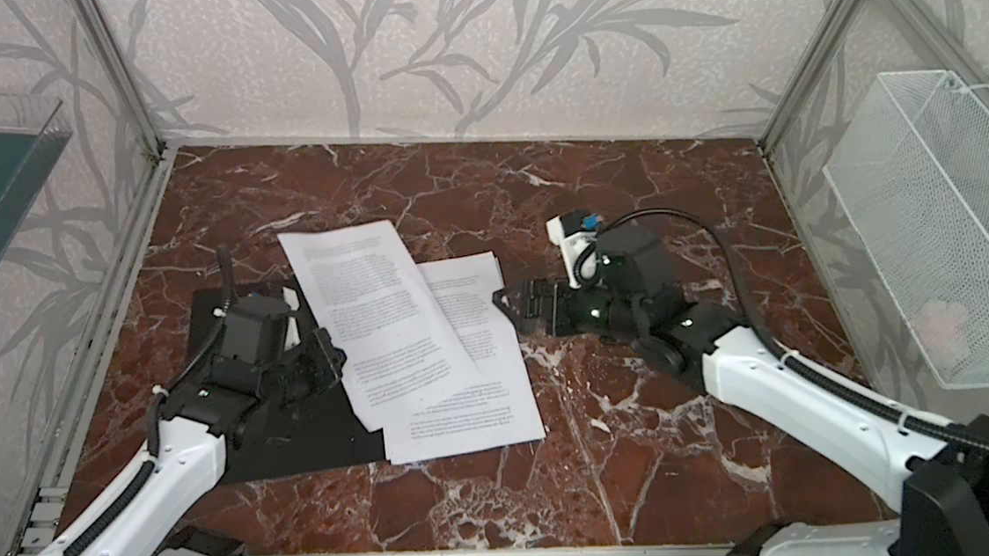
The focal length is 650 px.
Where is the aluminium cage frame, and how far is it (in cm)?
(52, 545), 45.5 cm
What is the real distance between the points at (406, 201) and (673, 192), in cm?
48.5
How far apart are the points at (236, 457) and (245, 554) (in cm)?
16.0
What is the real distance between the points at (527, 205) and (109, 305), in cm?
71.5
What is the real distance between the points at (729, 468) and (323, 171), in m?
0.80
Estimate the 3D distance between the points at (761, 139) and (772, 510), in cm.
71.2
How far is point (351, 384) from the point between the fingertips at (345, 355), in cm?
3.8
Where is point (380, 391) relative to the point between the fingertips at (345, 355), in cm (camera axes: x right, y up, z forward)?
4.6, -5.1, 0.9
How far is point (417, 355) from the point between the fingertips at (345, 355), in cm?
11.8
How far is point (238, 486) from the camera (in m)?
0.84
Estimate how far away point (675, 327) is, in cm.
62.3
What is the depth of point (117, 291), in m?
1.06
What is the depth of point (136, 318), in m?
1.00
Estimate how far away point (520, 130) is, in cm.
126.5
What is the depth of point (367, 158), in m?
1.22
